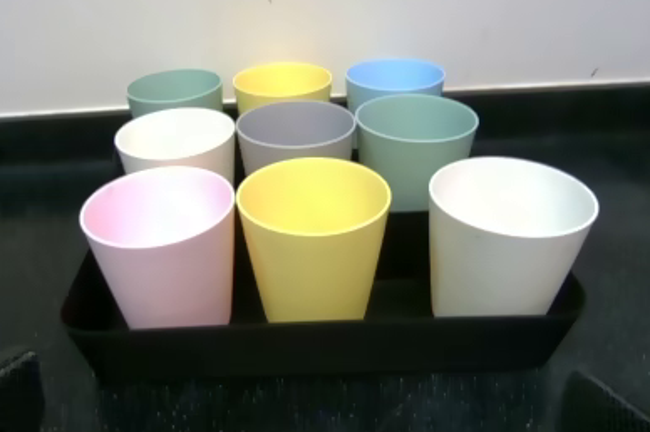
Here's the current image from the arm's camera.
How wide is the yellow cup at (314, 236), so I know how far to open the claw? Tell me briefly.
=> Maybe 2.6 inches.
Teleop here, how wide is the pink cup at (159, 248) so I can set the jaws? Tell me briefly.
=> Best guess: 2.7 inches.
Straight-line distance, the yellow cup at (314, 236) to the pink cup at (159, 248)? Tell me briefly.
=> About 2.8 inches apart.
